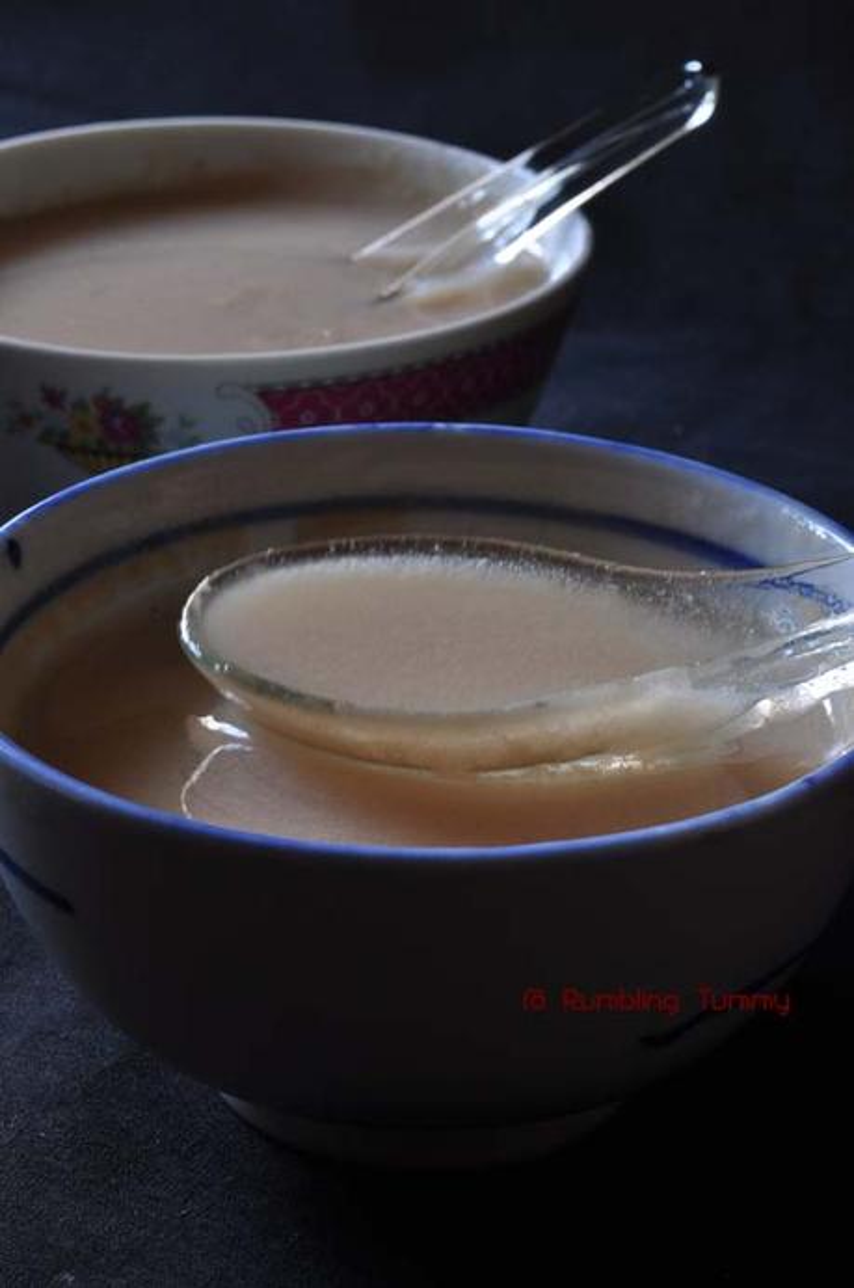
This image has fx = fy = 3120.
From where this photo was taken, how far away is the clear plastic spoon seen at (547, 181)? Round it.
The depth is 54 centimeters.
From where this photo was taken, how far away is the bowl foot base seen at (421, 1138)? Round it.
The depth is 37 centimeters.
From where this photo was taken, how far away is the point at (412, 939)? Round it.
The depth is 34 centimeters.
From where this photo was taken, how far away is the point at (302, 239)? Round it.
The depth is 57 centimeters.
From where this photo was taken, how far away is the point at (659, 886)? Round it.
The depth is 34 centimeters.
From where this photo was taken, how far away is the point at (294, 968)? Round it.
The depth is 34 centimeters.
